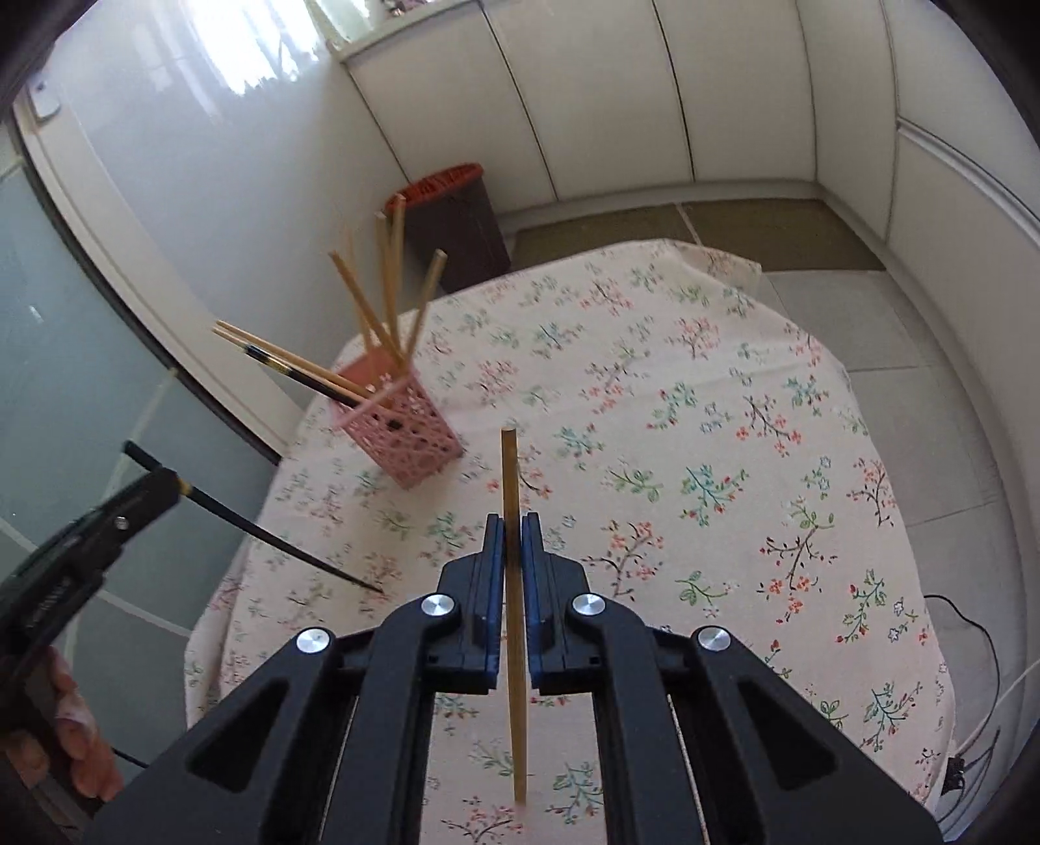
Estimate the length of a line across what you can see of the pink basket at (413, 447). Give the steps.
True size ≈ 12.1 cm
Opposite edges: (351, 363), (426, 476)
Size in the image = sqrt((426 - 351)^2 + (476 - 363)^2) = 136 px
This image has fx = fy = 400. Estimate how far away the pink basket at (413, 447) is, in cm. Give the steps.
Depth = focal length * true size / size in the image = 400 * 12.1 / 136 = 35.6 cm
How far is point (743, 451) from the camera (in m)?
0.26
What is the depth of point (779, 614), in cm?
19.1
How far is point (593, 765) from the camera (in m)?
0.18
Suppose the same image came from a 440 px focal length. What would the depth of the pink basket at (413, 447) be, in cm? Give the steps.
Depth = focal length * true size / size in the image = 440 * 12.1 / 136 = 39.1 cm
